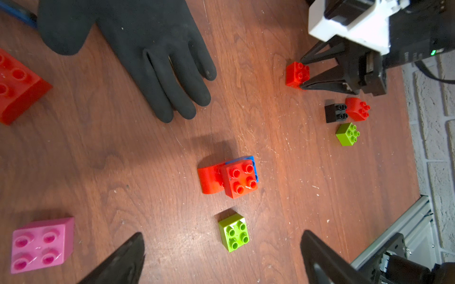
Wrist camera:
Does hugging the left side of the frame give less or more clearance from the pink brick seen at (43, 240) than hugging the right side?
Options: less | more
less
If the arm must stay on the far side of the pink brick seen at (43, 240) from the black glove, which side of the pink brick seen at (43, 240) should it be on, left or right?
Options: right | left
left
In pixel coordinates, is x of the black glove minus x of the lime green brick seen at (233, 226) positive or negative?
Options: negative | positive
negative
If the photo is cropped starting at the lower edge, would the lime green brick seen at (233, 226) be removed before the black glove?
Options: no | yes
yes
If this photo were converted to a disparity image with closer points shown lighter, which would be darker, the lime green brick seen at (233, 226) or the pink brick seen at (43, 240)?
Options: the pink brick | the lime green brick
the lime green brick
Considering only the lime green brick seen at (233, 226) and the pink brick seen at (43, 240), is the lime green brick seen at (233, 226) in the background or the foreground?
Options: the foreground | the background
the background
